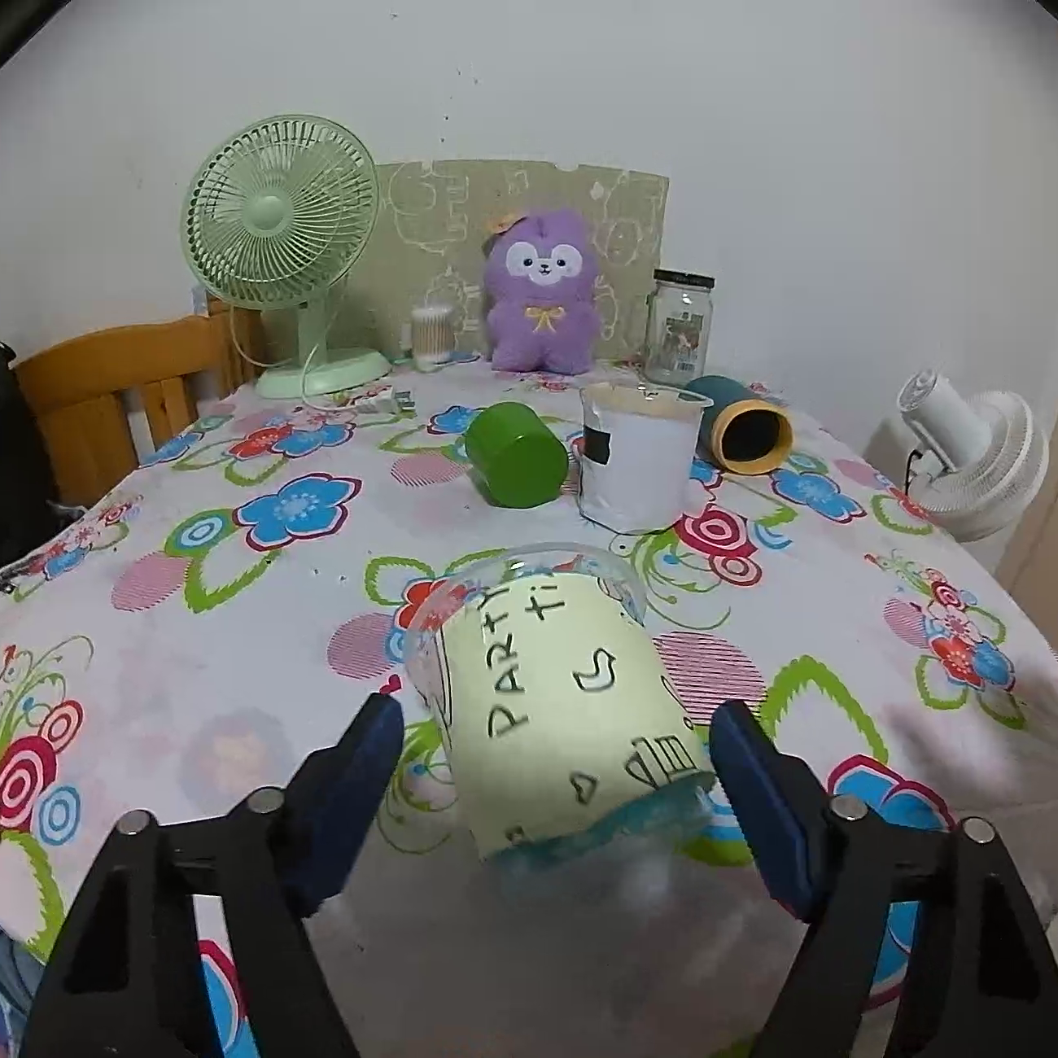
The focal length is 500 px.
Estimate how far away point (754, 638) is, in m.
0.210
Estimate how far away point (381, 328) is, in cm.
60.3
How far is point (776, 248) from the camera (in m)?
0.566
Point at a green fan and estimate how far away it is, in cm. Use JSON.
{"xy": [280, 245], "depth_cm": 35.3}
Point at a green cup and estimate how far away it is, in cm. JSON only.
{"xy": [516, 456], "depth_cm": 27.1}
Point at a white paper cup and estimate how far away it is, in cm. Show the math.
Pixel: (642, 456)
Opposite edges: (580, 457), (694, 461)
Span in the image = sqrt((694 - 580)^2 + (461 - 457)^2) = 114 px
Physical span: about 6.2 cm
Distance = focal length * physical span / span in the image = 500 * 6.2 / 114 = 27.2 cm
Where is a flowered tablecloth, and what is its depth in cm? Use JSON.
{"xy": [223, 587], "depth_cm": 21.7}
